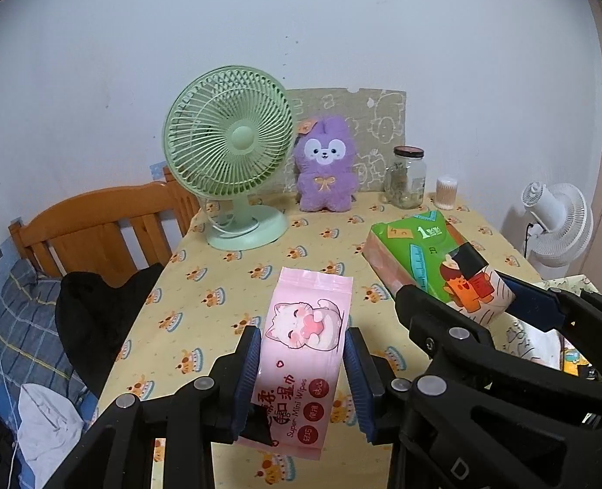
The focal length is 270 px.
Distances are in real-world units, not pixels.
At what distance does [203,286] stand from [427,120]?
2.168 ft

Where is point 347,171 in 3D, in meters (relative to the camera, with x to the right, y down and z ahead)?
(0.102, -0.164, 0.577)

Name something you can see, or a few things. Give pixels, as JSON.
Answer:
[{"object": "plaid pillow", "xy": [22, 325]}]

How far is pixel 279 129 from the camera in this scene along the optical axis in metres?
0.399

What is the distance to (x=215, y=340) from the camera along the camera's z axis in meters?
0.310

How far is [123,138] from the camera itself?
1.875ft

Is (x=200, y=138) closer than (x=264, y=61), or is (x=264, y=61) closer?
(x=200, y=138)

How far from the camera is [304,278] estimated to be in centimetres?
13.7

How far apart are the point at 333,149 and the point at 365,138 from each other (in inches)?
5.01

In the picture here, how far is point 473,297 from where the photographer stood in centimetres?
10.1

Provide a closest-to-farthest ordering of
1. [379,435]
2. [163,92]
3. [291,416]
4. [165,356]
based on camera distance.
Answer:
[379,435]
[291,416]
[165,356]
[163,92]

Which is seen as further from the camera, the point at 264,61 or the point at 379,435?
the point at 264,61

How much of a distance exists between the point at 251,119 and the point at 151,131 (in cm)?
39.9

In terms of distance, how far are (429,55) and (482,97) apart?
0.201 m

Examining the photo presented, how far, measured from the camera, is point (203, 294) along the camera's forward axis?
388 millimetres

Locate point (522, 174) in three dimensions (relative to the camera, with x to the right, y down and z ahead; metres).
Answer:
(0.749, -0.257, 0.656)

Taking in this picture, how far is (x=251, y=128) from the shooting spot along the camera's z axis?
36.0cm

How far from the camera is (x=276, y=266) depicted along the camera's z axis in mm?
441
